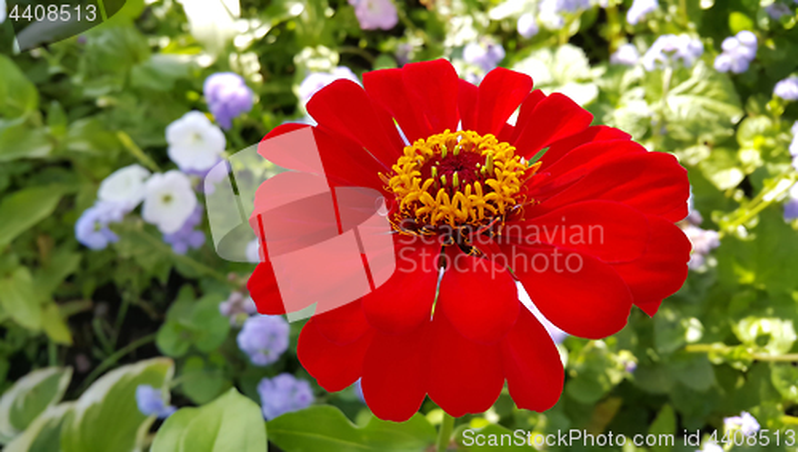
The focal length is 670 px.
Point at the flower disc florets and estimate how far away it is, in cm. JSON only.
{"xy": [457, 182], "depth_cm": 13.7}
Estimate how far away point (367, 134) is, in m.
0.145
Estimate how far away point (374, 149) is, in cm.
14.6
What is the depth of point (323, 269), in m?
0.119
